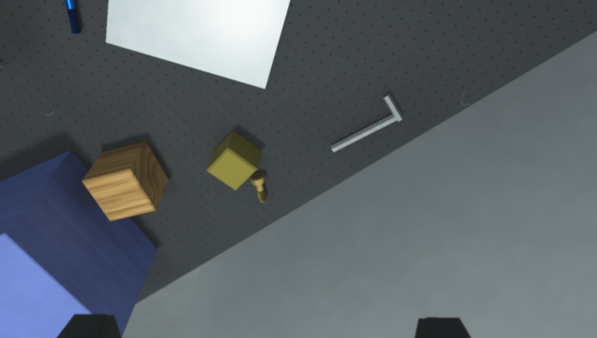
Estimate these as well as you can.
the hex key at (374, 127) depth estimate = 342 millimetres
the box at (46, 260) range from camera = 314 millimetres
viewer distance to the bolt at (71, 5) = 300 millimetres
